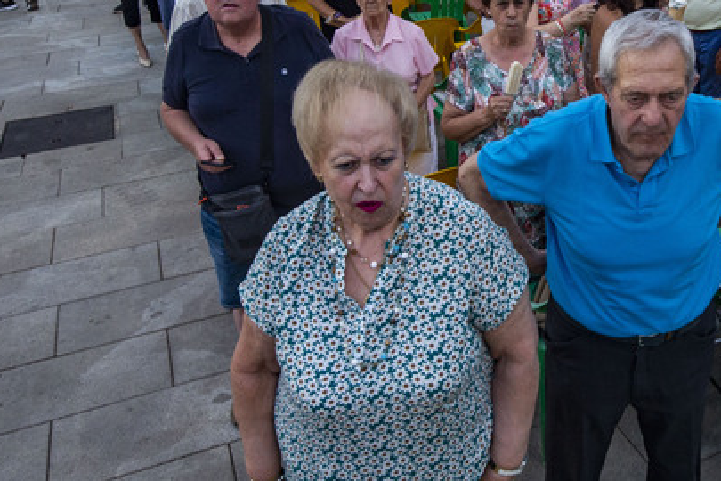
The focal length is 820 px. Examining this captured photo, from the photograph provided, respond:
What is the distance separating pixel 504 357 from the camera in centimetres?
193

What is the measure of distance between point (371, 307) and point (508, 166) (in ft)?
2.00

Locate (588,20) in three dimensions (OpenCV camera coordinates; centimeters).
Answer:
(109, -105, 373)

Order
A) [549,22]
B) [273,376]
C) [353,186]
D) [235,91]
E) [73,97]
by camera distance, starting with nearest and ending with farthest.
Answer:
1. [353,186]
2. [273,376]
3. [235,91]
4. [549,22]
5. [73,97]

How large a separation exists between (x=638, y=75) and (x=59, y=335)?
342 cm

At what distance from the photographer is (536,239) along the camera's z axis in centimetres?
323

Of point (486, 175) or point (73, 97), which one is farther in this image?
point (73, 97)

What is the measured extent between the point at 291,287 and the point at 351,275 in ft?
0.42

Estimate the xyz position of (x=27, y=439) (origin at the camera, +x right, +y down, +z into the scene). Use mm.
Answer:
(-1304, 773, 3846)

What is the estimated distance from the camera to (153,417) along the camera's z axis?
12.6 ft

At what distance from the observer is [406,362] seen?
174cm

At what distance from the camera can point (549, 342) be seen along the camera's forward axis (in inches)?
91.9

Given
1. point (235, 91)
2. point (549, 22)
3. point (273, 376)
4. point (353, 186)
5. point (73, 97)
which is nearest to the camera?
point (353, 186)

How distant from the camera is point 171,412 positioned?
3852 mm

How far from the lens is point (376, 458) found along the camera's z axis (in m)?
1.84

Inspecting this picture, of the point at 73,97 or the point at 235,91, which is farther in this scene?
the point at 73,97

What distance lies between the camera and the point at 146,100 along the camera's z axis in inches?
290

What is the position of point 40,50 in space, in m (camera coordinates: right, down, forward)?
(-3.17, -1.98, 8.97)

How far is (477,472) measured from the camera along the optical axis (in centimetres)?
198

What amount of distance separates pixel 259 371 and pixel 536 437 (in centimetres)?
173

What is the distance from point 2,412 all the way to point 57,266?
1.22m

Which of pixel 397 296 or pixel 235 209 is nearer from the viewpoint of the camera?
pixel 397 296

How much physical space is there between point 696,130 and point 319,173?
980mm
